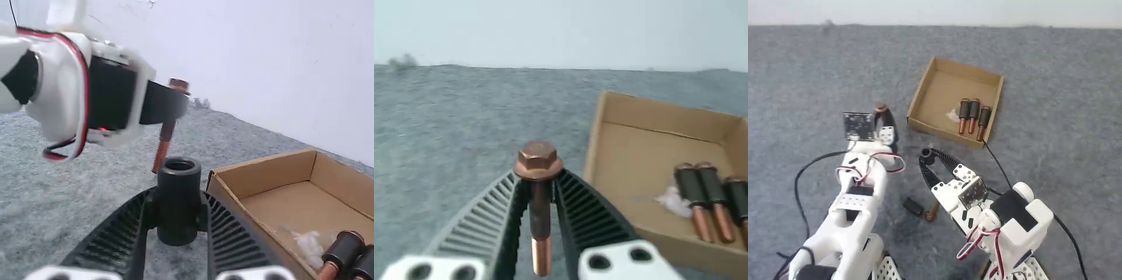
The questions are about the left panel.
The span of the black sleeve at <178, 175> from edge to edge is 2.0 centimeters.
At full length, the black sleeve at <178, 175> measures close to 4.0 centimeters.
Along the camera's viewing axis, the black sleeve at <178, 175> is 10.8 centimeters out.
